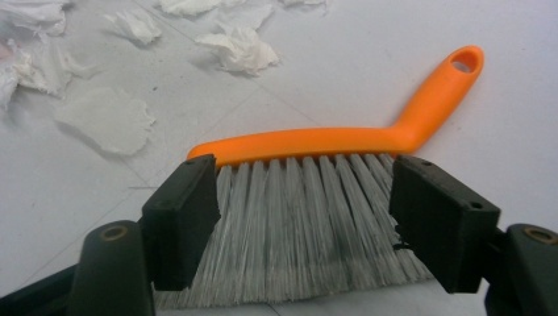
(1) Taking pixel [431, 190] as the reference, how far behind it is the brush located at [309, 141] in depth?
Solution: 2.7 inches
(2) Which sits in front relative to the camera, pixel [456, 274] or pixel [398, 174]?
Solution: Pixel [456, 274]
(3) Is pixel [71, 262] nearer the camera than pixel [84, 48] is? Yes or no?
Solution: Yes
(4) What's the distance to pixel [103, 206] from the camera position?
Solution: 5.6 inches
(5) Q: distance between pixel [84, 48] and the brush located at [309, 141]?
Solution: 6.9 inches
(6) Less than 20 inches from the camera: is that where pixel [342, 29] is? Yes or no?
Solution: Yes
